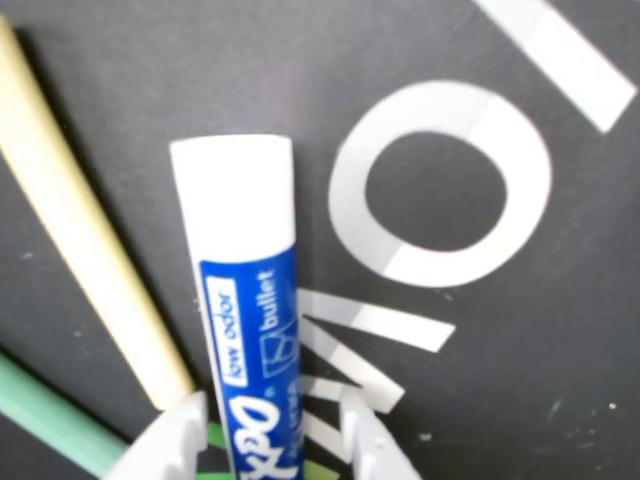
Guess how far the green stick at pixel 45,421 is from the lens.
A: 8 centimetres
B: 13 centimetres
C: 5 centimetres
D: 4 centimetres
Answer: A
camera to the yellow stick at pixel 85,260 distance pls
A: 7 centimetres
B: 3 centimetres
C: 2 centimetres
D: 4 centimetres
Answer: A
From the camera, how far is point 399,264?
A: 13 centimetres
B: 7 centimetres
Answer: B
